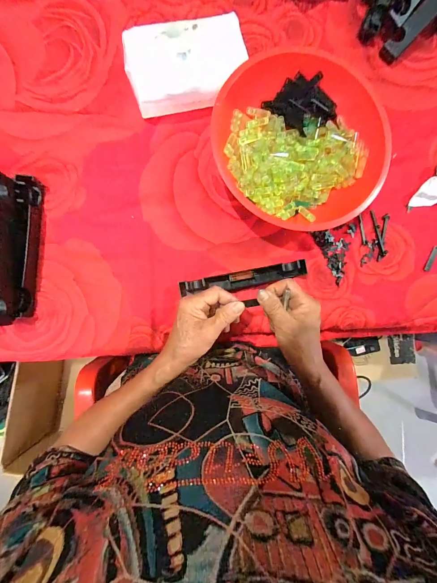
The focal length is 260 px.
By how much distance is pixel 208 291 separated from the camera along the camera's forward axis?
320 millimetres

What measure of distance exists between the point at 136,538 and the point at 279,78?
0.54 metres

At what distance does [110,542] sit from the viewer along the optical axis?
15.9cm

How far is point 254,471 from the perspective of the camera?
0.21 meters

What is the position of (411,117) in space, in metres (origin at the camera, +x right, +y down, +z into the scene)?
(0.341, -0.307, 0.461)

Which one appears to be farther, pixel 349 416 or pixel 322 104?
pixel 322 104

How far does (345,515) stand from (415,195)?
1.567ft

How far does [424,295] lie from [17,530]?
22.84 inches

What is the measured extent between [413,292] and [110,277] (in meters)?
0.49

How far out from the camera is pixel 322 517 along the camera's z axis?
182 millimetres

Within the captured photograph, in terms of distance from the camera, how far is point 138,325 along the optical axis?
0.39 meters

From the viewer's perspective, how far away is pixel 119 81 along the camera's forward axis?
40.9cm

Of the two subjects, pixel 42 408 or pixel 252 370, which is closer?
pixel 252 370

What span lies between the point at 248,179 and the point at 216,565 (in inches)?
15.43

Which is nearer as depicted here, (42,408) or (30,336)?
(30,336)

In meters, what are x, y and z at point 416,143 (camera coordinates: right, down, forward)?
(0.350, -0.260, 0.461)

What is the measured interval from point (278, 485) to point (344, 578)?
0.06 m

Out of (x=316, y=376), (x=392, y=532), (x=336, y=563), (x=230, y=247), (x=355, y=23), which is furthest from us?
(x=355, y=23)

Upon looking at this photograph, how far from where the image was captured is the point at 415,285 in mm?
440

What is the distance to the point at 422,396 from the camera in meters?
1.00

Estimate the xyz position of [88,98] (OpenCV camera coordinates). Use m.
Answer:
(-0.201, -0.300, 0.407)

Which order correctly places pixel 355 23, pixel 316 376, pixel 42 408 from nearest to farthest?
pixel 316 376 → pixel 355 23 → pixel 42 408

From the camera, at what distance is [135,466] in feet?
0.67
